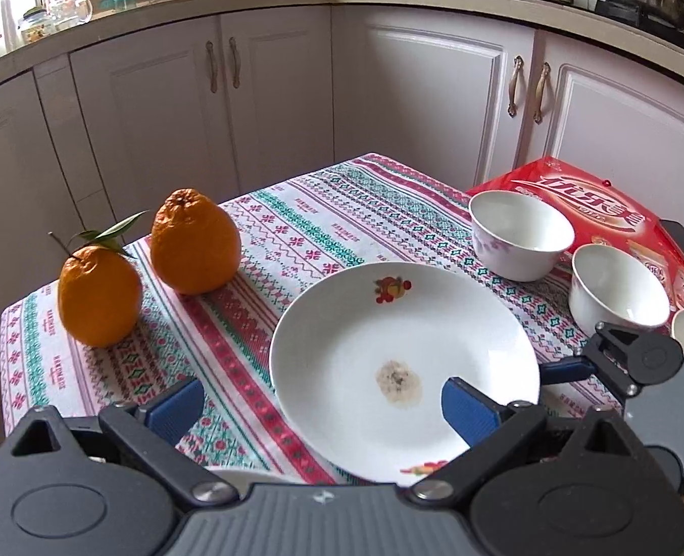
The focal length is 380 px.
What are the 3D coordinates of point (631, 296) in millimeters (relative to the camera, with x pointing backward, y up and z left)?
(-291, -15, -287)

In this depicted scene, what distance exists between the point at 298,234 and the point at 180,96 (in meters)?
0.676

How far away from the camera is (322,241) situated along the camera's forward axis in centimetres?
38.5

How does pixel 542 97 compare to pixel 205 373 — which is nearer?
pixel 205 373

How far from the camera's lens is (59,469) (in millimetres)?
51

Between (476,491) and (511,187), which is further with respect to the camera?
(511,187)

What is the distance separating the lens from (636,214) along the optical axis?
49.3 centimetres

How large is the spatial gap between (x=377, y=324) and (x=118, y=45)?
0.830 metres

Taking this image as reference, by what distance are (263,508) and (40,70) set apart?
907mm

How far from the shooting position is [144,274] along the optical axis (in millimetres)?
341

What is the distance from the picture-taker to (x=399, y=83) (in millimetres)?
928

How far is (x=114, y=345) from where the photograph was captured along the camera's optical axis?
0.272 m

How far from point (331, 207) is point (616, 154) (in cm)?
62.9

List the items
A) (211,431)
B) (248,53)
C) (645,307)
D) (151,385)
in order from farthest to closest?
1. (248,53)
2. (645,307)
3. (151,385)
4. (211,431)

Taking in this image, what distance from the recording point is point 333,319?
11.17 inches

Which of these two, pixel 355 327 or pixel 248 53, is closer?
pixel 355 327

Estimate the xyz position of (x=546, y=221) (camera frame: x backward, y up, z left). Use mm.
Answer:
(-352, 61, -216)

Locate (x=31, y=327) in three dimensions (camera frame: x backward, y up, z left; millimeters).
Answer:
(-275, -46, 305)

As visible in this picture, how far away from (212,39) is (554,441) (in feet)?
3.319

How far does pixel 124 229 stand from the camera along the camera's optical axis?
251mm

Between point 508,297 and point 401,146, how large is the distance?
2.694ft

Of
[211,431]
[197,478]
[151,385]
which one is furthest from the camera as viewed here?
[151,385]

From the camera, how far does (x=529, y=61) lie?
63.1 centimetres
